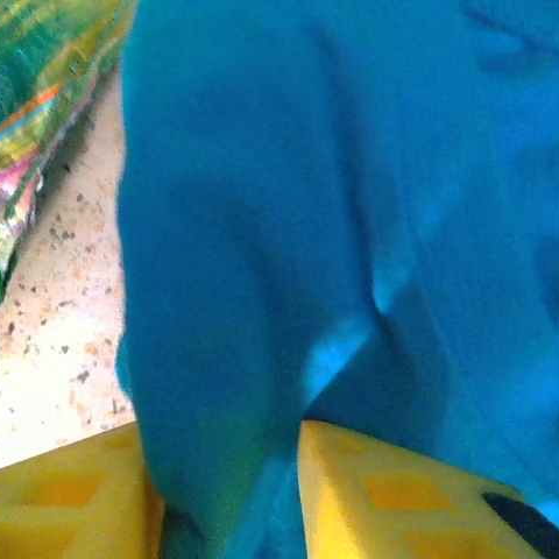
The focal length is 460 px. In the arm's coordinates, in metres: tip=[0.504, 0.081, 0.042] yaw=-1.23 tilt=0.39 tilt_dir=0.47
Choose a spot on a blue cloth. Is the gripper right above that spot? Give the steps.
Blue cloth: at (359, 209)
Going straight down, the gripper lands at: (232, 445)
Gap right in the image ≈ 0.027 m
Gap up in the image ≈ 0.049 m
Image right, in the arm's axes = (cos(yaw), sin(yaw)) = (cos(-1.23), sin(-1.23)) = (0.334, -0.942)
Image up, in the arm's axes = (-sin(yaw), cos(yaw)) = (0.942, 0.334)
Move = gap right × image right + gap up × image up = 0.027 × (0.334, -0.942) + 0.049 × (0.942, 0.334) = (0.055, -0.009) m
Goal = tip + move = (0.504, 0.081) + (0.055, -0.009) = (0.559, 0.072) m
Distance to move = √(0.055² + (-0.009)²) = 0.056 m
Lined up (within 0.02 m)? 0.056 ≥ 0.02, so no
